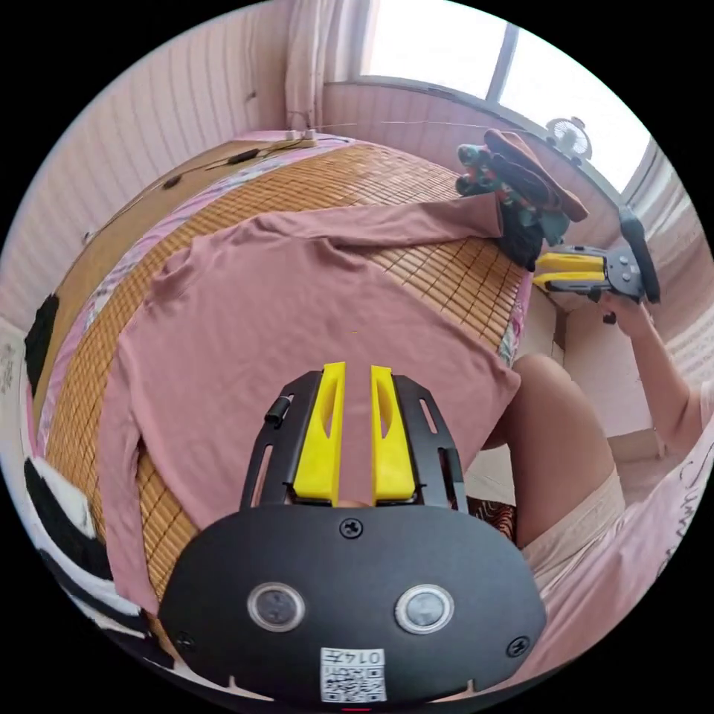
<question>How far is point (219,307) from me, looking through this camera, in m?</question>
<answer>0.287 m</answer>
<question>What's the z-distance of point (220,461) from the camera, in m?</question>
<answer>0.216 m</answer>
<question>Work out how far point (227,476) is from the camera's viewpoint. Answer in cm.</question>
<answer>21.1 cm</answer>
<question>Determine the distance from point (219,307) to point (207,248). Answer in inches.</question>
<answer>6.2 in</answer>
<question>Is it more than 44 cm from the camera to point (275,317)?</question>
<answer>no</answer>
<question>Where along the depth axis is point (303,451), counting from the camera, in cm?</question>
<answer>7.2 cm</answer>
